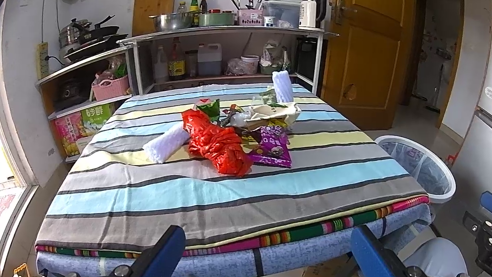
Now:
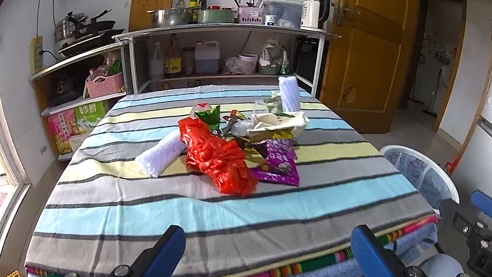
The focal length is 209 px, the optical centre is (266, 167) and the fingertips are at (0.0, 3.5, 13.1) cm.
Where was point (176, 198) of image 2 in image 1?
[179, 179]
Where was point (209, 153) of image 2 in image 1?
[209, 138]
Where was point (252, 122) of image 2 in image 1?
[249, 114]
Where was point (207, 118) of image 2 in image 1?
[208, 111]
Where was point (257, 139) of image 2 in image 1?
[253, 127]
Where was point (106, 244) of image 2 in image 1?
[114, 220]
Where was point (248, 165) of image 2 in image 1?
[245, 150]
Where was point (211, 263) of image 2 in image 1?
[207, 232]
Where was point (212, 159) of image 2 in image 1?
[211, 143]
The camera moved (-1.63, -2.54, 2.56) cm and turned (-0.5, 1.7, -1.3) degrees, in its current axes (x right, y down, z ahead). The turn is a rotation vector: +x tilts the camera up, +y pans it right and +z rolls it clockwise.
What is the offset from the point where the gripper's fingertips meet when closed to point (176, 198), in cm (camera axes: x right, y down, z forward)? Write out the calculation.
In image 1: (179, 179)
Lens distortion: too large to triangulate
Depth ≈ 22.2 cm
Right of the camera ≈ -10.4 cm
Down from the camera ≈ 3.7 cm
From the fingertips = (right, down, depth) - fingertips = (-10.4, 3.7, 22.2) - (0.0, 3.5, 13.1) = (-10.4, 0.2, 9.1) cm
Between the fingers? no
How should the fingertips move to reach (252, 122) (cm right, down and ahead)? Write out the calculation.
In image 1: (249, 114)
Lens distortion: small
With the camera's turn undone = (249, 114) rotated by (0.5, -1.7, 1.3) degrees = (244, 111)
Shift in y = 111 - 122 = -11 px
Pixels from centre = 111 - 167 = -56 px
Depth = (focal length × move down - pixels from centre × move ahead) / shift = (209 × (-2.54) - (-56) × 2.56) / (-11) = (-530.86 - (-143.36)) / (-11) = -387.5 / (-11) = 35.2 cm
Right of the camera = (x - centre x) × depth / focal length = (252 - 266) × 35.2 / 209 = -2.4 cm
Down from the camera = (y - centre y) × depth / focal length = (122 - 167) × 35.2 / 209 = -7.6 cm
From the fingertips = (right, down, depth) - fingertips = (-2.4, -7.6, 35.2) - (0.0, 3.5, 13.1) = (-2.4, -11.1, 22.1) cm
Between the fingers? no
